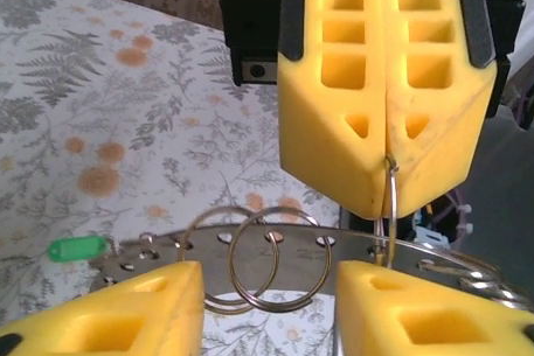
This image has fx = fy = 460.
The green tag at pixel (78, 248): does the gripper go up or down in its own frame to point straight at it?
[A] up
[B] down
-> [B]
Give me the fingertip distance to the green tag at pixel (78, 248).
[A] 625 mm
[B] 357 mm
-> [B]
